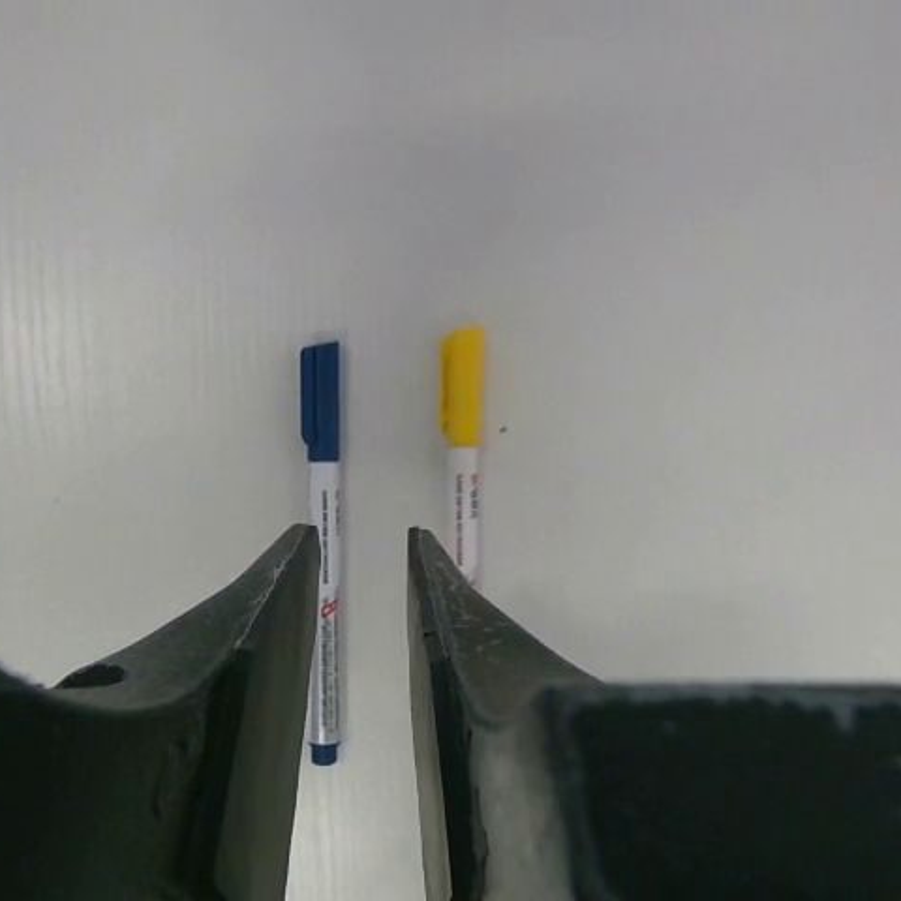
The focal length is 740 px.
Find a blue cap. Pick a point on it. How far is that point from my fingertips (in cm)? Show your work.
Where the fingertips would meet: at (398, 548), depth ≈ 14.9 cm
Blue cap: at (321, 357), depth ≈ 24.3 cm
Forward = object depth - fingertip depth = 24.3 - 14.9 = 9.4 cm
Right of the fingertips ≈ -2.4 cm
Down from the fingertips ≈ -5.1 cm
Total distance = sqrt(forward^2 + right^2 + down^2) = sqrt(9.4^2 + (-2.4)^2 + (-5.1)^2) = 11.0 cm
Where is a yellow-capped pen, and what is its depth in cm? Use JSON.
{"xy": [462, 346], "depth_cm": 25.0}
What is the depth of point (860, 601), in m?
0.273
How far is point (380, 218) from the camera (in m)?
0.256
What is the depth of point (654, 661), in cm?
26.2
